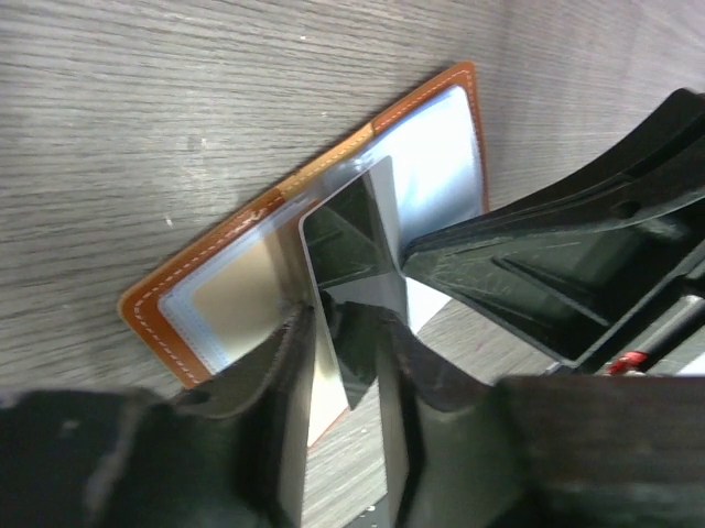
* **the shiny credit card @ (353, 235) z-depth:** 6.2 inches
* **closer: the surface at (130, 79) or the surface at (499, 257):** the surface at (130, 79)
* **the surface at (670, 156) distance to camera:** 5.8 inches
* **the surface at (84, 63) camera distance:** 3.7 inches
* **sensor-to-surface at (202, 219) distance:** 4.9 inches
